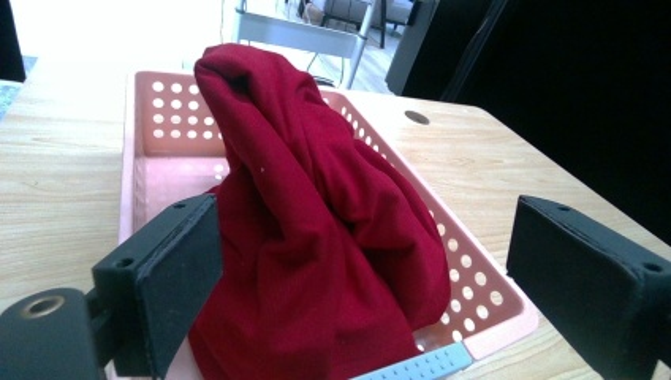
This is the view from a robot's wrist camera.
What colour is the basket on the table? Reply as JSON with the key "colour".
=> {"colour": "pink"}
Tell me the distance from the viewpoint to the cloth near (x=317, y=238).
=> about 15.3 centimetres
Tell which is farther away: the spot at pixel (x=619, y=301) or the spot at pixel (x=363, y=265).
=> the spot at pixel (x=363, y=265)
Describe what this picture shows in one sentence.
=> A crumpled red cloth lies in a pink plastic basket with round holes on a light wooden table, with dark gripper jaws on either side of the view.
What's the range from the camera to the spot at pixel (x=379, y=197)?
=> about 19.5 centimetres
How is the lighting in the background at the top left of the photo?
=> The background at the top left is very bright and looks overexposed.
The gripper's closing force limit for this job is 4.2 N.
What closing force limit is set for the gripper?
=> The gripper's closing force limit is 4.2 N.
